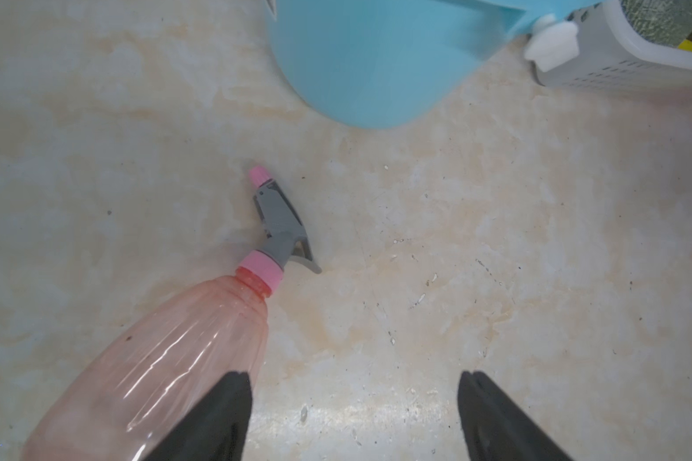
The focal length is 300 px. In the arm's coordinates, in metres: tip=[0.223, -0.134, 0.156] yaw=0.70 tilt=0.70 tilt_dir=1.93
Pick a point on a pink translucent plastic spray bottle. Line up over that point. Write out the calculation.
Pink translucent plastic spray bottle: pixel (201, 336)
Going straight down, the gripper lands at: (294, 310)
Gap right in the picture ≈ -0.058 m
Gap up in the picture ≈ -0.006 m
Picture right, in the arm's axes = (cos(yaw), sin(yaw)) = (cos(0.70), sin(0.70)) = (0.765, 0.644)
Picture up, in the arm's axes = (-sin(yaw), cos(yaw)) = (-0.644, 0.765)
Move = gap right × picture right + gap up × picture up = -0.058 × (0.765, 0.644) + (-0.006) × (-0.644, 0.765) = (-0.041, -0.042) m
Goal = tip + move = (0.223, -0.134) + (-0.041, -0.042) = (0.182, -0.176) m
Distance to move = √((-0.041)² + (-0.042)²) = 0.059 m
Already lined up (within 0.02 m)? 0.059 ≥ 0.02, so no
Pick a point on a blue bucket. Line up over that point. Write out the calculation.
Blue bucket: pixel (393, 9)
Going straight down, the gripper lands at: (294, 310)
Gap right in the picture ≈ 0.022 m
Gap up in the picture ≈ 0.130 m
Picture right, in the arm's axes = (cos(yaw), sin(yaw)) = (cos(0.70), sin(0.70)) = (0.765, 0.644)
Picture up, in the arm's axes = (-sin(yaw), cos(yaw)) = (-0.644, 0.765)
Move = gap right × picture right + gap up × picture up = 0.022 × (0.765, 0.644) + 0.130 × (-0.644, 0.765) = (-0.067, 0.114) m
Goal = tip + move = (0.223, -0.134) + (-0.067, 0.114) = (0.156, -0.020) m
Distance to move = √((-0.067)² + 0.114²) = 0.132 m
Already lined up (within 0.02 m)? 0.132 ≥ 0.02, so no
